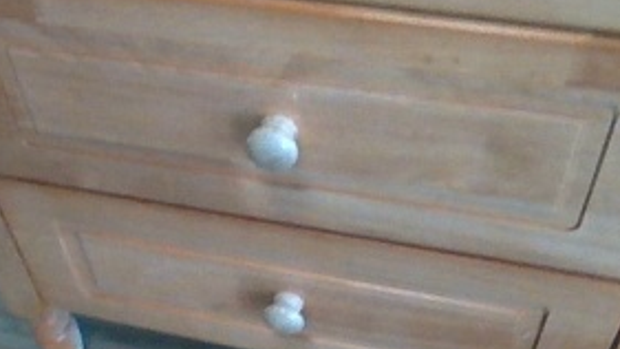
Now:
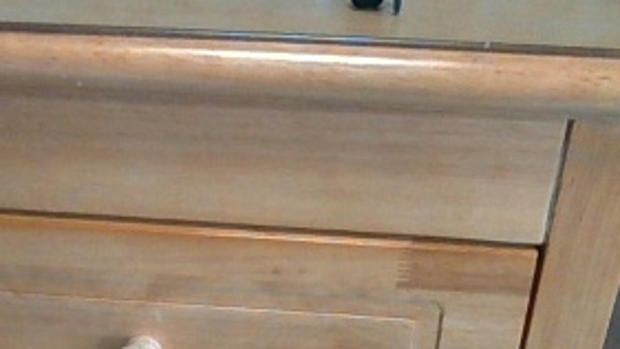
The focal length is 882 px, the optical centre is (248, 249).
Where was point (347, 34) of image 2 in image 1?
out of view
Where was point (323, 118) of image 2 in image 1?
out of view
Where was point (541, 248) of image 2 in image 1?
out of view
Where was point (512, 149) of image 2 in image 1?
out of view
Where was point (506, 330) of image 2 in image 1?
out of view
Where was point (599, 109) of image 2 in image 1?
out of view
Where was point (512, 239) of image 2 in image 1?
out of view
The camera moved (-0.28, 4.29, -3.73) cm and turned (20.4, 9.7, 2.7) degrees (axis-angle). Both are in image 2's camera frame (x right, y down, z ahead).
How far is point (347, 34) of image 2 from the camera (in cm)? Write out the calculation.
Same point in image 1: out of view, so can't triangulate
Estimated depth ≈ 35.3 cm
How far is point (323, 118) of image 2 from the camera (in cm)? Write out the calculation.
Same point in image 1: out of view, so can't triangulate
Estimated depth ≈ 37.2 cm
